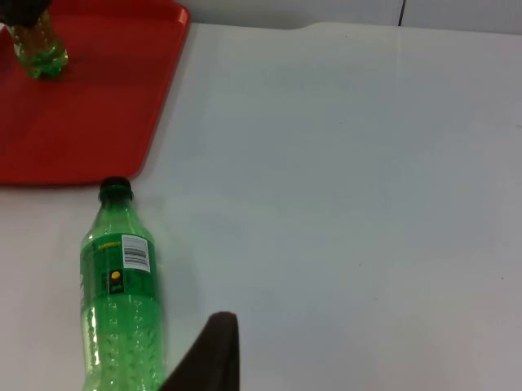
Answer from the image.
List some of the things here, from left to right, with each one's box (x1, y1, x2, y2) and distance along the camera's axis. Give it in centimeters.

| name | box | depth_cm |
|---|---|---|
| red tray | [0, 0, 190, 185] | 57.8 |
| green plastic bottle | [81, 178, 164, 391] | 36.5 |

